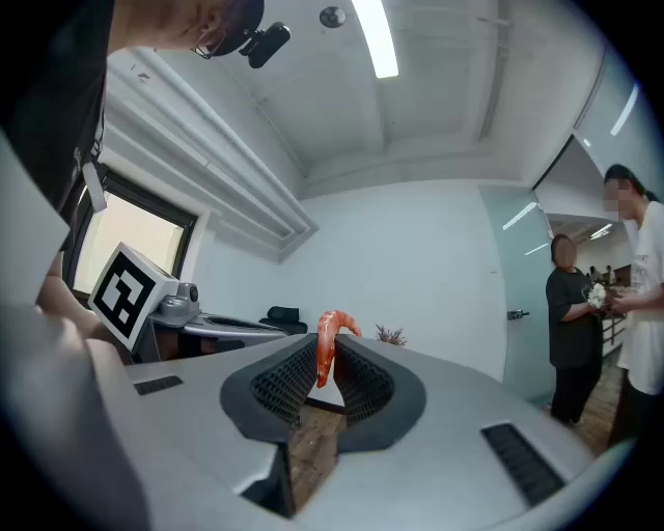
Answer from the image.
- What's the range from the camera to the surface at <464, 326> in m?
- 1.07 m
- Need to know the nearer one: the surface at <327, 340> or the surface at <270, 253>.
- the surface at <327, 340>
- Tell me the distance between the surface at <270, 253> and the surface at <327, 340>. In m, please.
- 1.82 m
